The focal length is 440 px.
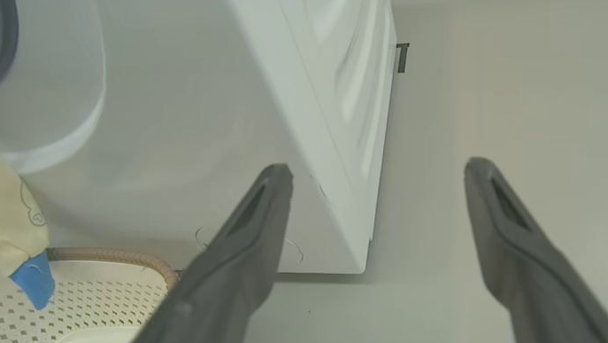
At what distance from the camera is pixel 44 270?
0.44 m

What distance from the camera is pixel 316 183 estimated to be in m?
0.35

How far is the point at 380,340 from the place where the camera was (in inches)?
17.92

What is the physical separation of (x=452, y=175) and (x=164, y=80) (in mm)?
380

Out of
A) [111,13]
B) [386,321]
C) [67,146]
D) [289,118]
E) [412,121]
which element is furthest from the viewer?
[412,121]

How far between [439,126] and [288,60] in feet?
1.22

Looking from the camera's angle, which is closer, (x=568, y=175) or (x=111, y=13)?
(x=111, y=13)

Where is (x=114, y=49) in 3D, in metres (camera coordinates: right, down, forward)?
(-0.112, -0.073, 0.275)

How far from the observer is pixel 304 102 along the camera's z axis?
315 mm

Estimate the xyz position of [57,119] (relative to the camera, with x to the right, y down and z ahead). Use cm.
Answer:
(-19.7, -4.3, 38.4)

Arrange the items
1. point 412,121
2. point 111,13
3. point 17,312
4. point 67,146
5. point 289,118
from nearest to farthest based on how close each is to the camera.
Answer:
point 111,13 < point 289,118 < point 67,146 < point 17,312 < point 412,121

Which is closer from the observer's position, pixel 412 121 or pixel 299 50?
pixel 299 50

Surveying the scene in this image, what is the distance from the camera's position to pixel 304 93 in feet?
1.03

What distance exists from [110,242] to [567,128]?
1.851 feet

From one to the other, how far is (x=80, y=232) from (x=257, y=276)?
18.89 inches

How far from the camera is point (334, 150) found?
1.224 ft

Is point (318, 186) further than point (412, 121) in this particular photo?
No

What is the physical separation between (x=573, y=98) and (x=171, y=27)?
537 millimetres

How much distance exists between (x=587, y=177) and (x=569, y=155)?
37mm

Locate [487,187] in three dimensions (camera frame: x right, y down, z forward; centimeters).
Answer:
(3.9, 0.4, 9.0)

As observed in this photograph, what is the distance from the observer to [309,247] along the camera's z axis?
1.458ft

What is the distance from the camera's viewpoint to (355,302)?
48.9cm

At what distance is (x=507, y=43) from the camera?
2.169 ft
